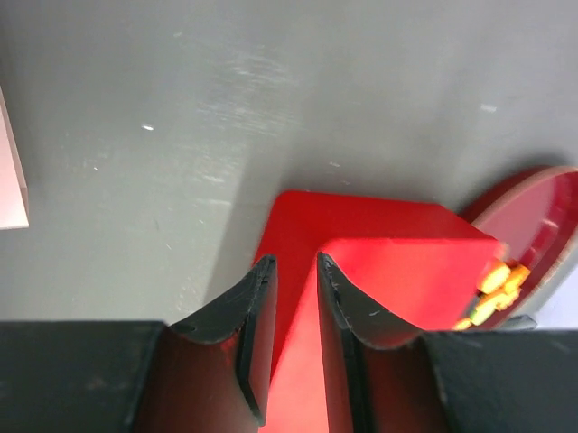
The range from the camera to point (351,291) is 10.0cm.
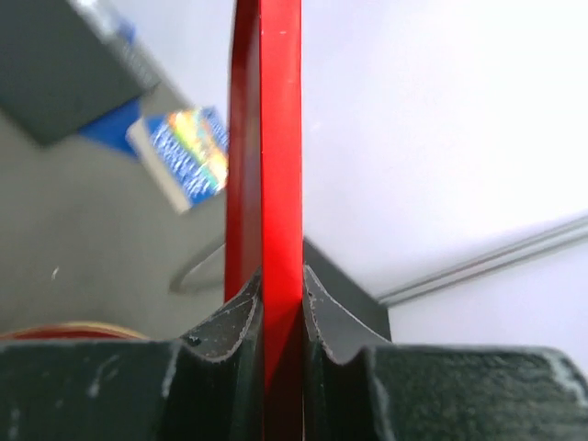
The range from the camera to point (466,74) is 54.9cm.
